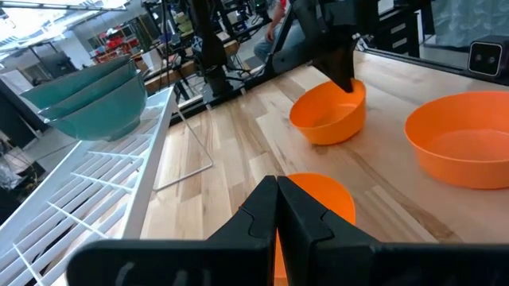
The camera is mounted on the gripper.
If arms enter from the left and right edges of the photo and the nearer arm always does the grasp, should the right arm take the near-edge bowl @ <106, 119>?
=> no
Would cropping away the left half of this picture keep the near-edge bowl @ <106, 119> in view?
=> no
